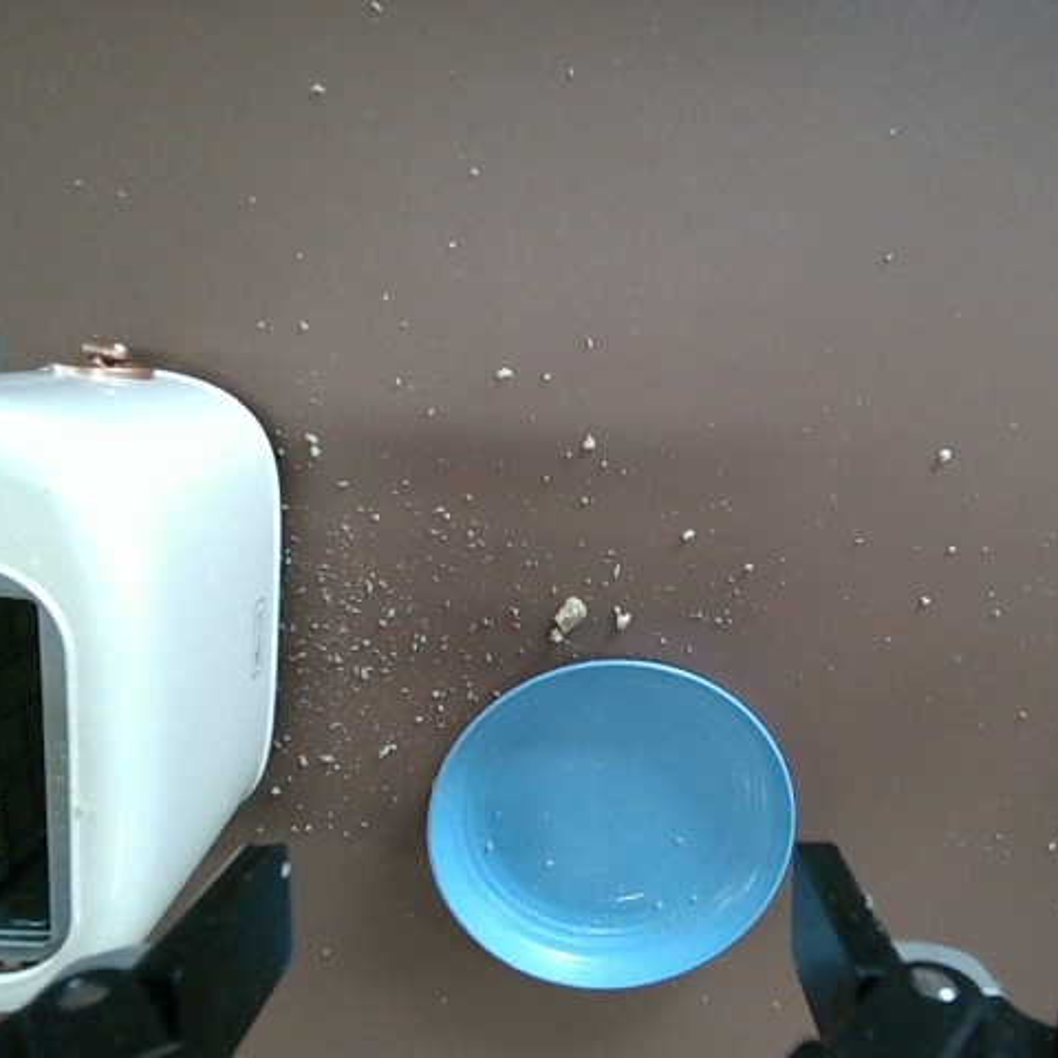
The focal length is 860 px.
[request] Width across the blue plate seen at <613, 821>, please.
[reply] 7.8 in
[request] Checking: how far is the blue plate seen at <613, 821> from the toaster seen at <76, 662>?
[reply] 11.6 in
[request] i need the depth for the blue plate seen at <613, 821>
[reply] 18.7 in
